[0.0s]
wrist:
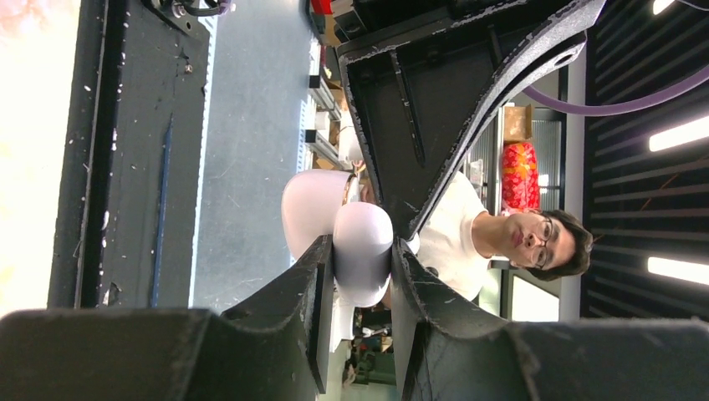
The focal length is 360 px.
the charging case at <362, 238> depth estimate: 12.6 cm
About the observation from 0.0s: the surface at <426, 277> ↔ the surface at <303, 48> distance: 75.1 cm
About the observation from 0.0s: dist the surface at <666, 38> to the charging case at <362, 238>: 395.3 cm
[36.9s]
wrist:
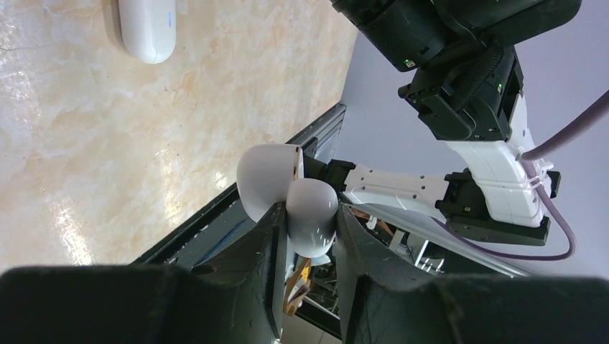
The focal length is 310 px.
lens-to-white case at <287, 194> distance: 13.0 cm
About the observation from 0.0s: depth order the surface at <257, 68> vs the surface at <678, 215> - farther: the surface at <678, 215>
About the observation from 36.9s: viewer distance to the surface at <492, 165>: 29.6 cm
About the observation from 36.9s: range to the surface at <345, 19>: 62.4 cm
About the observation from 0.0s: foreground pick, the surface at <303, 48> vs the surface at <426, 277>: the surface at <426, 277>
